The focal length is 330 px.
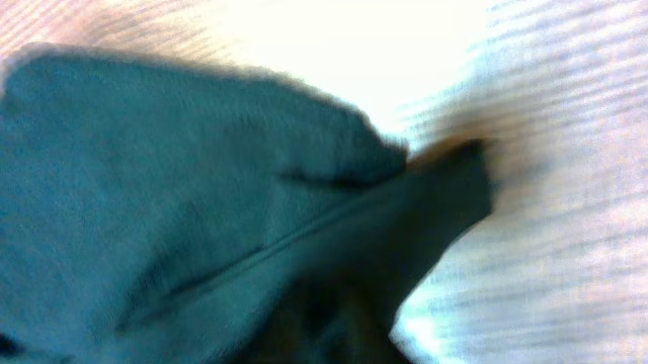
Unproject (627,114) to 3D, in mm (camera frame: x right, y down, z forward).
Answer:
(86, -19, 92)

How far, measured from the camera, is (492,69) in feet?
0.325

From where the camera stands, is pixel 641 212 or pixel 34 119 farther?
pixel 34 119

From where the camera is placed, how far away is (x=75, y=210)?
15.3cm

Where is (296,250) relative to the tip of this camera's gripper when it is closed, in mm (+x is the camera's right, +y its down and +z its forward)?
(-9, -9, 26)

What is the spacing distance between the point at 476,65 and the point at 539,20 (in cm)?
2.0

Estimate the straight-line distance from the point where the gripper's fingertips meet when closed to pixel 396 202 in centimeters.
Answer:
3.9

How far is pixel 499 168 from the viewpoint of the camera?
0.339ft

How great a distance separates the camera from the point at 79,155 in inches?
5.77

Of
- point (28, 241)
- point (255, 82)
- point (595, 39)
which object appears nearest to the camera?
point (595, 39)

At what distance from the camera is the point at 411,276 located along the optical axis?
11.2cm

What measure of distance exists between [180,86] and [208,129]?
0.068 ft

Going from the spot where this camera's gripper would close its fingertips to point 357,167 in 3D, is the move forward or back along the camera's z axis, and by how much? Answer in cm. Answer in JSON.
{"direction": "forward", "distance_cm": 1.8}

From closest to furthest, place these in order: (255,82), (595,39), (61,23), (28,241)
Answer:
(595,39) → (255,82) → (61,23) → (28,241)

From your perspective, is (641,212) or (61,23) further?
(61,23)

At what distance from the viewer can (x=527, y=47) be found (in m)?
0.096

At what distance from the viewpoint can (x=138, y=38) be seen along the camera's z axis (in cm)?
13.3

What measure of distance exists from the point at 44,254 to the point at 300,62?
0.530ft

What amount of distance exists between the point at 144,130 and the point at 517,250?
5.78 inches

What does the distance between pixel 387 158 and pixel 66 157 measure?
0.144m

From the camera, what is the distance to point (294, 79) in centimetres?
11.7

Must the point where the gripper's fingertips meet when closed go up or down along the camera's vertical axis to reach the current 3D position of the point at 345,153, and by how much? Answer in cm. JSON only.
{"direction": "up", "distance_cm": 4.4}

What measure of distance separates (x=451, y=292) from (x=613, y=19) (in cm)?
9.4

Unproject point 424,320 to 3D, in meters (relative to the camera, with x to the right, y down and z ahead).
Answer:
(0.038, 0.051, 0.120)

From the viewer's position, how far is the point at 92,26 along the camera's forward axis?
13.9 centimetres

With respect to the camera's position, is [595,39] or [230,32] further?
[230,32]

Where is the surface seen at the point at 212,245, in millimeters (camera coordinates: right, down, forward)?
(-44, 26, 134)
